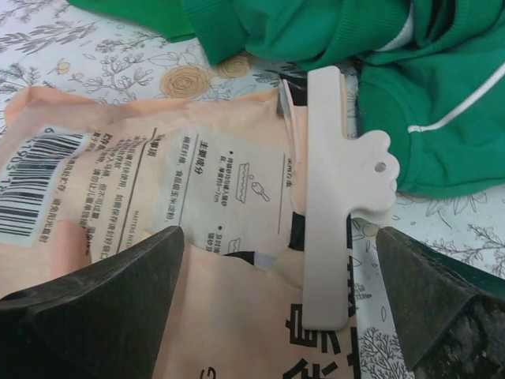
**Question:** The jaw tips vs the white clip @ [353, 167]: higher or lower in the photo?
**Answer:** Lower

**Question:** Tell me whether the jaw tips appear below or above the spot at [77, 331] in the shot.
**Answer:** Above

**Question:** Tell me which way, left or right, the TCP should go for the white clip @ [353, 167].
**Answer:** Right

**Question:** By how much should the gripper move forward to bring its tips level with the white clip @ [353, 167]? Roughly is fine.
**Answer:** 4cm

